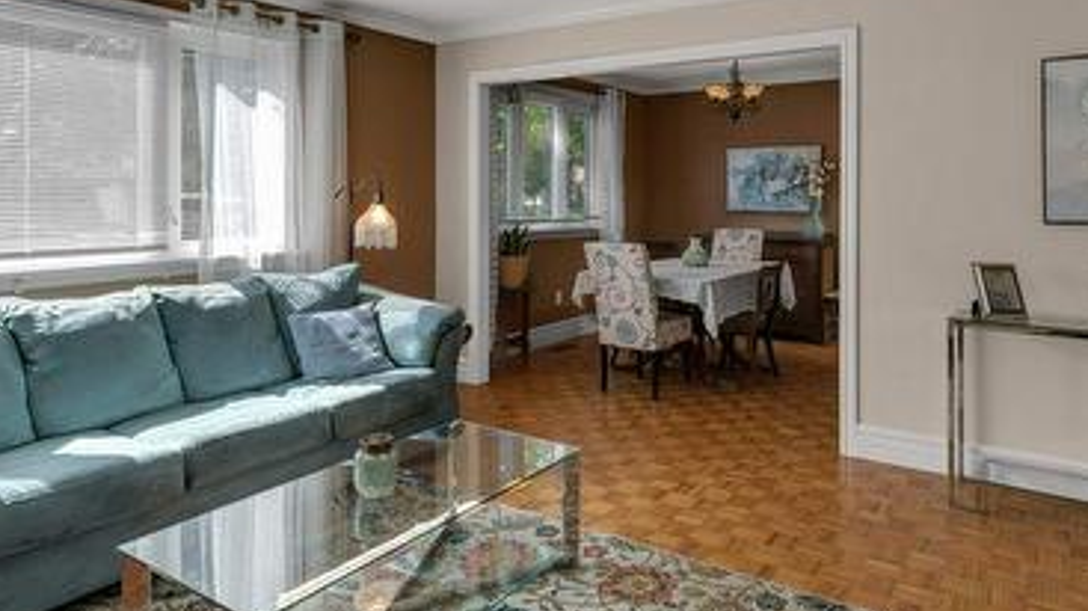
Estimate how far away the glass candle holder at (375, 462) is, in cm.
227.5
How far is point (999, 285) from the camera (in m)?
3.131
